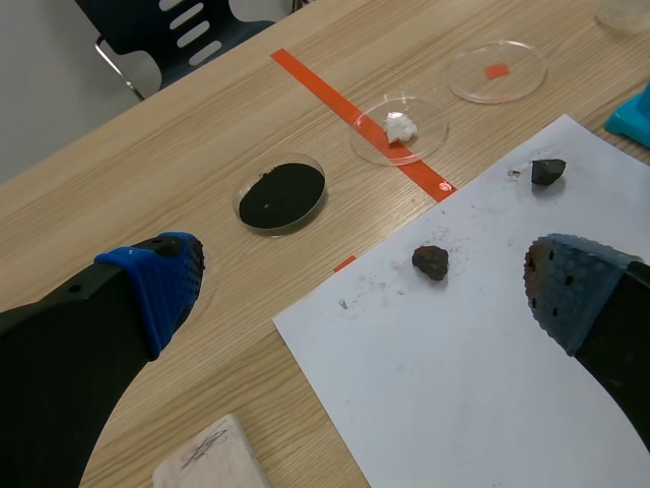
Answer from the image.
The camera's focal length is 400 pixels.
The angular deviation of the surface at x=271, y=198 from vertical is 88 degrees.
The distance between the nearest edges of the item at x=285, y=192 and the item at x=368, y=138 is 1.5 inches.
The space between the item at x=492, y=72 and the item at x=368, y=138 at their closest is 1.0 inches.
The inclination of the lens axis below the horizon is 54 degrees.
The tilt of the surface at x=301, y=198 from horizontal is 3 degrees.
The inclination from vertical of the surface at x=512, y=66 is 89 degrees.
